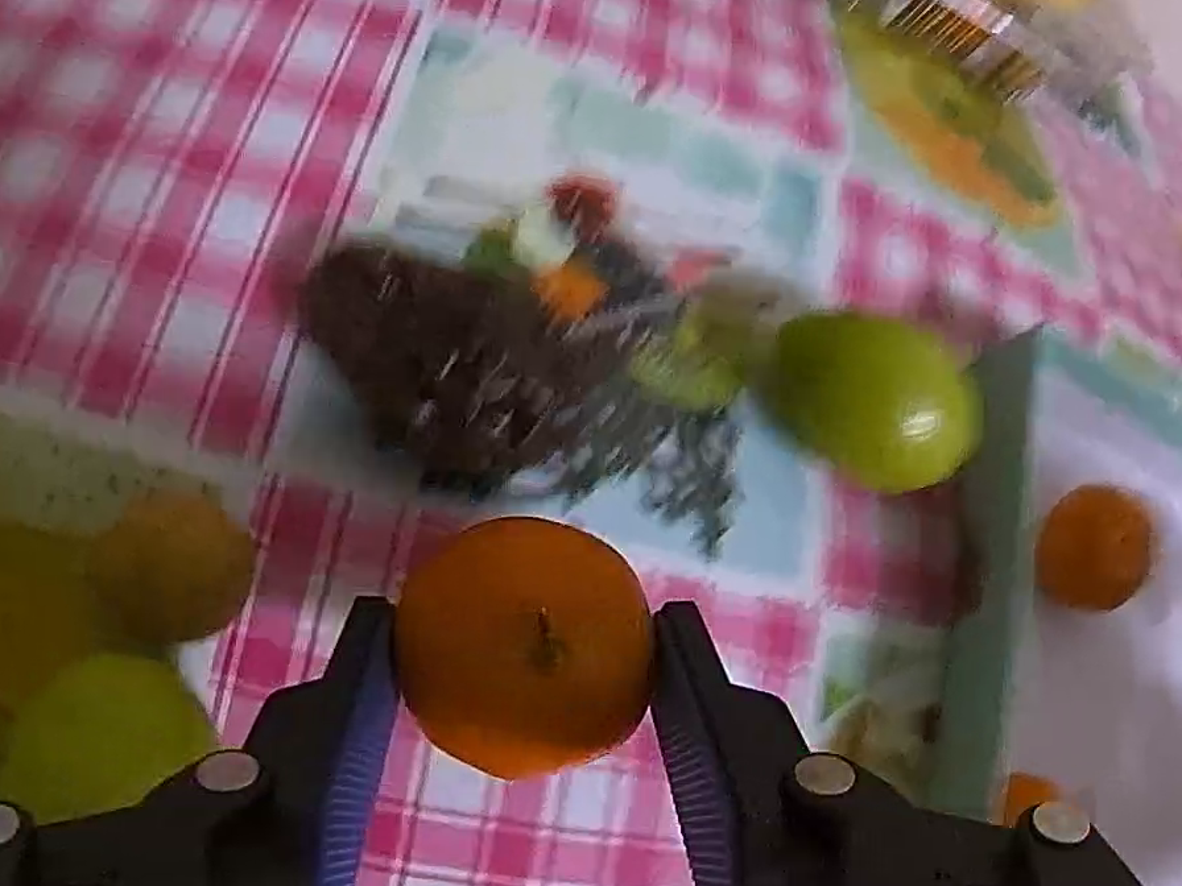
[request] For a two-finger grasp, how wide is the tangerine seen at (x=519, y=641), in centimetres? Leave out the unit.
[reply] 3.4
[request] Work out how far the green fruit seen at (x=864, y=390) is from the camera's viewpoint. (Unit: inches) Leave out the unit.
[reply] 6.3
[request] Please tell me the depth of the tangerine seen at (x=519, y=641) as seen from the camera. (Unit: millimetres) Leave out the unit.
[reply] 98
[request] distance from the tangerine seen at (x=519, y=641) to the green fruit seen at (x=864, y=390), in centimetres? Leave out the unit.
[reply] 10.2
